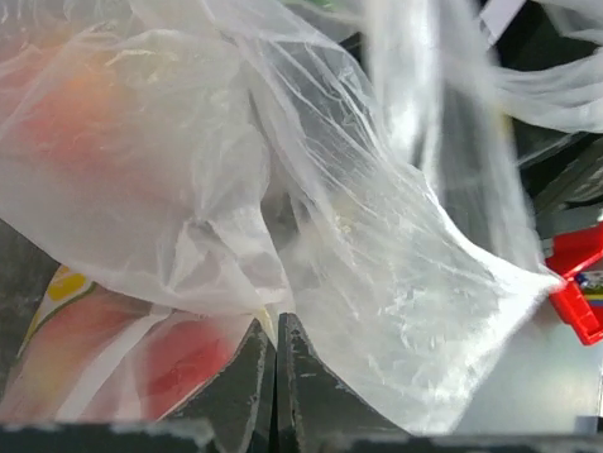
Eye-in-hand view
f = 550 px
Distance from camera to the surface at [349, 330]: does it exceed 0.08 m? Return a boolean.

True

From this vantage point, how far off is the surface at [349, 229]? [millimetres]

164 mm

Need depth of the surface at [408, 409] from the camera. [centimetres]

16.4 cm

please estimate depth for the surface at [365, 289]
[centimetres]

16.3 cm

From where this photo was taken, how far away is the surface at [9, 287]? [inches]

9.8 in

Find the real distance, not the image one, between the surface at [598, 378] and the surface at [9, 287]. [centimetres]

73.8 cm

